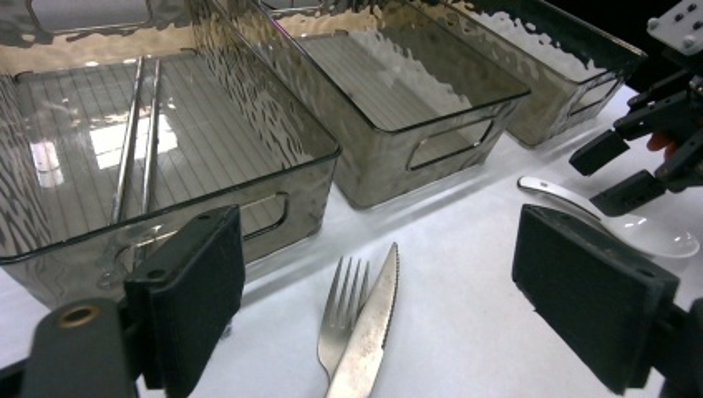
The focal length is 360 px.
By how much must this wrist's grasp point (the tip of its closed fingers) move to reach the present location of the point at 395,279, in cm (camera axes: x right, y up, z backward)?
(1.7, -4.2, -10.8)

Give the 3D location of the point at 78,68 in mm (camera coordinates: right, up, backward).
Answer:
(-241, 115, -315)

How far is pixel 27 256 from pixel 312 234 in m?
0.147

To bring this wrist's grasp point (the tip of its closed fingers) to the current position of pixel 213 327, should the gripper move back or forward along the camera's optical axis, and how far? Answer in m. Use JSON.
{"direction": "back", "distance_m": 0.035}

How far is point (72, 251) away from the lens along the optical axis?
0.138m

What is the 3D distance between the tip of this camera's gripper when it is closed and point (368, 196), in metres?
0.145

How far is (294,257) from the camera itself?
0.766 ft

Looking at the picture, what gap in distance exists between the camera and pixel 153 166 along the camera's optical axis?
25.9cm

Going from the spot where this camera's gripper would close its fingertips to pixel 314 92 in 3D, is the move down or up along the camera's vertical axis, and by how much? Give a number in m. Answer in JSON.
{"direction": "up", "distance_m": 0.085}

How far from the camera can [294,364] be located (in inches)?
7.55

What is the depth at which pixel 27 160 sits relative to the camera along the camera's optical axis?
9.12 inches

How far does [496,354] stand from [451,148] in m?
0.186

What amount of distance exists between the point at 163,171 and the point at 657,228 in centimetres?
39.0

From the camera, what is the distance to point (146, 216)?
0.148 meters

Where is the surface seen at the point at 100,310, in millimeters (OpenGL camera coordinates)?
(-43, -19, -62)

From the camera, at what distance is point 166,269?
66mm

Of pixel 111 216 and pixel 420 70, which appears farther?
pixel 420 70

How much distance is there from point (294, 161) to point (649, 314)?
21.9cm

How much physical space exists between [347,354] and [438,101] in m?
0.264

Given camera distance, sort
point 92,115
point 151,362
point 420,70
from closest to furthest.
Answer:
point 151,362 < point 92,115 < point 420,70

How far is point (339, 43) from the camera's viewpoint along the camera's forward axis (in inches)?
16.95

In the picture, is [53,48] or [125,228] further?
[53,48]

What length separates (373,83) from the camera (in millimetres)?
384

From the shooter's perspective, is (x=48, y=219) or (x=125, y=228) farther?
(x=48, y=219)

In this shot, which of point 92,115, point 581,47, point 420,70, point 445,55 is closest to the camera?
point 92,115

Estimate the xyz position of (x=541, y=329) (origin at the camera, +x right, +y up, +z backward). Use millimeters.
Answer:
(123, -84, -232)
